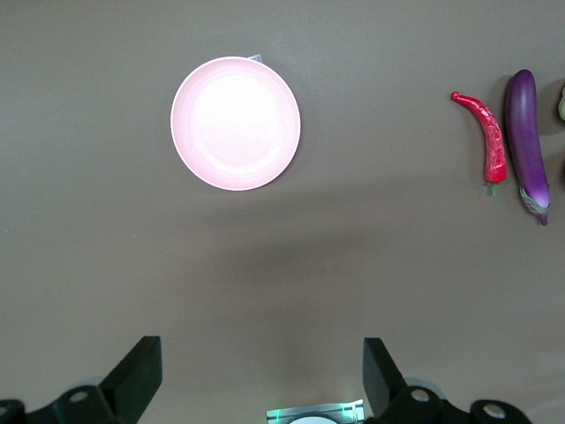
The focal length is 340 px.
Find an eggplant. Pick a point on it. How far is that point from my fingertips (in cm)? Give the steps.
Where the fingertips would meet: at (263, 345), depth ≈ 16.4 cm
Eggplant: at (526, 132), depth ≈ 51.7 cm
Forward = object depth - fingertip depth = 51.7 - 16.4 = 35.3 cm
Right of the fingertips ≈ 37.8 cm
Down from the fingertips ≈ -18.9 cm
Distance = √(forward² + right² + down²) = √(35.3² + 37.8² + (-18.9)²) = 55.1 cm
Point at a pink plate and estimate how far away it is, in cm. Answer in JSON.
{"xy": [236, 124], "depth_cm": 53.9}
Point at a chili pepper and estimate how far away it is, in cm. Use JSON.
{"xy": [486, 135], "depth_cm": 53.5}
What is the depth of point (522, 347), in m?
0.637
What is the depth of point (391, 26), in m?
0.504
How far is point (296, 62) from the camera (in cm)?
51.9
